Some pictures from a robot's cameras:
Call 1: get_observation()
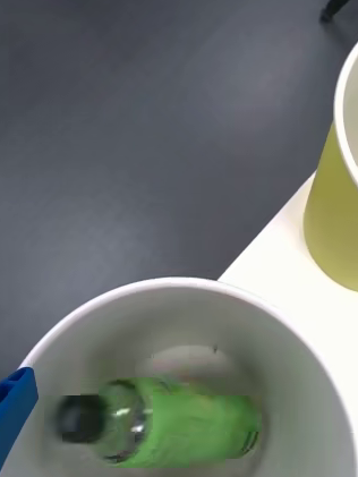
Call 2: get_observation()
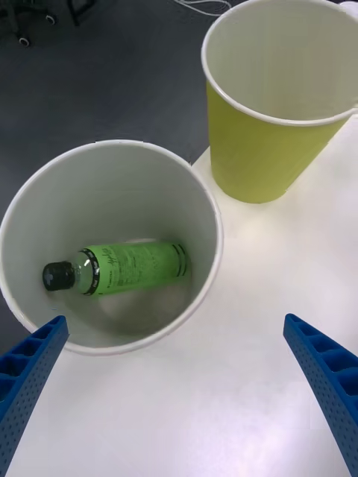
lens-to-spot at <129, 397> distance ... 42.1 cm
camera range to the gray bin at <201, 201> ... 29.6 cm
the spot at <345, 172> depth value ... 54.0 cm
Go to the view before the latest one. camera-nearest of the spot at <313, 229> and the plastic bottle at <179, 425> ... the plastic bottle at <179, 425>
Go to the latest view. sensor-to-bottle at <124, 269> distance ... 36.4 cm
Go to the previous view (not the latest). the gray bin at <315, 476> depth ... 28.5 cm
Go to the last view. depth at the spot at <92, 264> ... 34.0 cm
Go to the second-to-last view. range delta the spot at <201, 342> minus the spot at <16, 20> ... -113.0 cm
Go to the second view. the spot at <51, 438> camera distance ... 40.6 cm
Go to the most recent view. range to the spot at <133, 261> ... 37.6 cm
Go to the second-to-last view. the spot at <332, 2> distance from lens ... 149.3 cm
